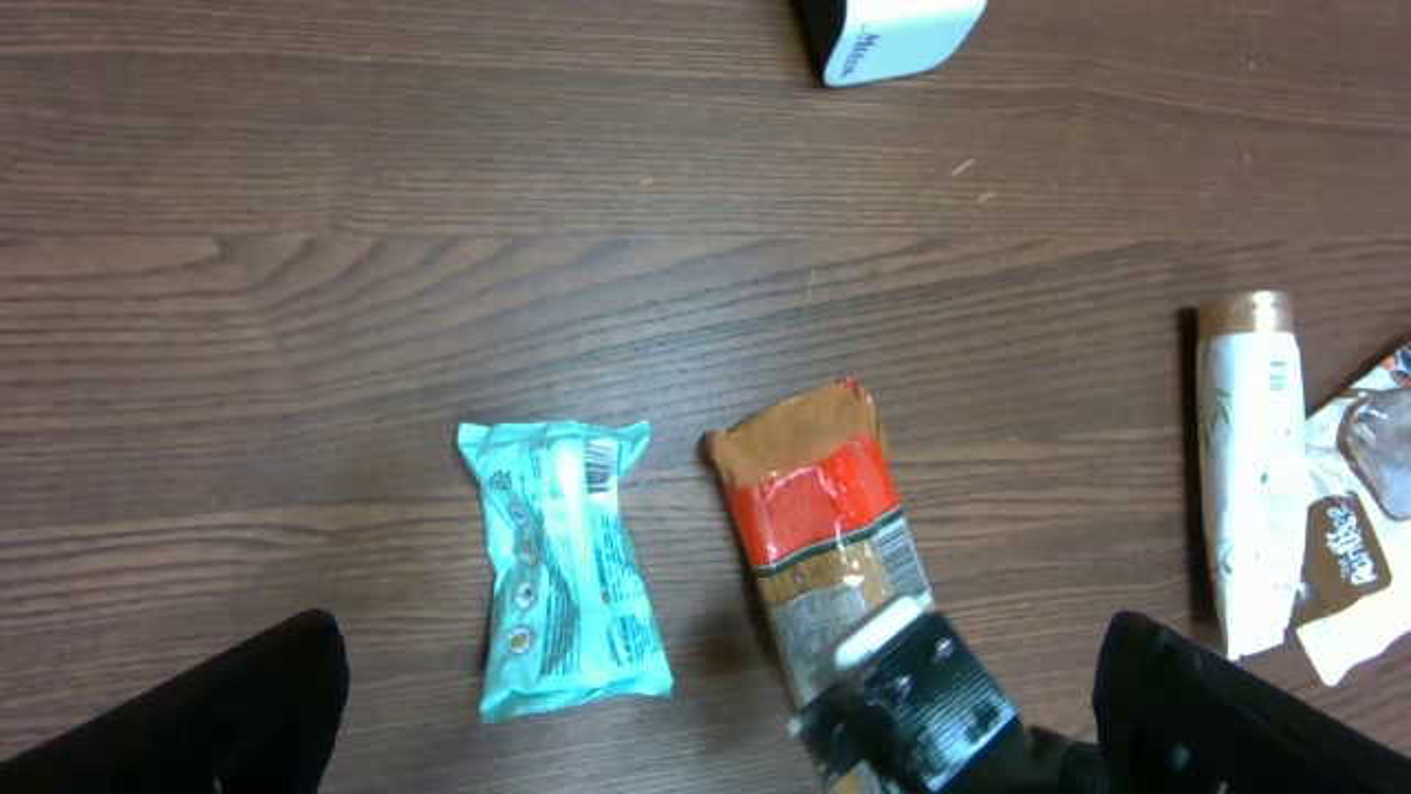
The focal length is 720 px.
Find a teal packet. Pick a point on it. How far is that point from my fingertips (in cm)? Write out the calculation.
Where the fingertips would meet: at (700, 653), depth ~ 9.5 cm
Teal packet: at (576, 638), depth ~ 30.5 cm
Forward = object depth - fingertip depth = 30.5 - 9.5 = 21.0 cm
Right of the fingertips ~ -5.5 cm
Down from the fingertips ~ 6.8 cm
Straight-line distance = sqrt(forward**2 + right**2 + down**2) = sqrt(21.0**2 + (-5.5)**2 + 6.8**2) = 22.7 cm
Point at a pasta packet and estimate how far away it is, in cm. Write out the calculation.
Pixel: (801, 455)
Opposite edges: (753, 566), (902, 514)
Span in pixels = sqrt((902 - 753)**2 + (566 - 514)**2) = 158 px
True span ~ 7.6 cm
Distance from the camera = focal length * true span / span in pixels = 720 * 7.6 / 158 = 34.6 cm
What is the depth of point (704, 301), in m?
0.374
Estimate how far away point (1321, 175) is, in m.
0.506
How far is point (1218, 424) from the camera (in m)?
0.419
